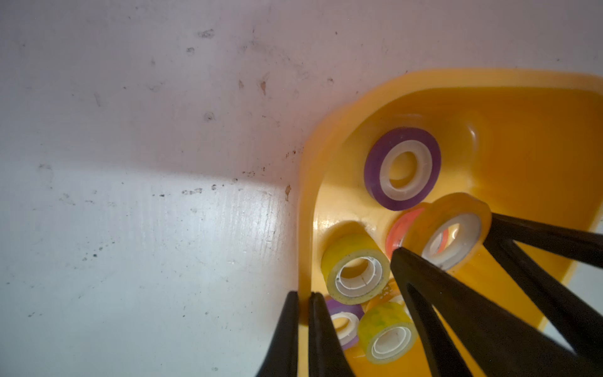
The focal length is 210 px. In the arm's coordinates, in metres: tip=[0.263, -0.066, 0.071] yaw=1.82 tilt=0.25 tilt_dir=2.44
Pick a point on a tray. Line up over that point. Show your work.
Tray: pixel (305, 228)
Spot straight below the gripper: (284, 231)
Gap right in the image ≈ 0.002 m
Gap up in the image ≈ 0.032 m
Image right, in the arm's axes = (cos(yaw), sin(yaw)) = (cos(1.82), sin(1.82)) = (-0.247, 0.969)
Image up, in the arm's axes = (-sin(yaw), cos(yaw)) = (-0.969, -0.247)
Move = gap right × image right + gap up × image up = 0.002 × (-0.247, 0.969) + 0.032 × (-0.969, -0.247) = (-0.032, -0.006) m
Goal = tip + move = (0.263, -0.066) + (-0.032, -0.006) = (0.231, -0.072) m
Length of the move = √((-0.032)² + (-0.006)²) = 0.033 m
Lined up already (within 0.02 m)? 0.033 ≥ 0.02, so no
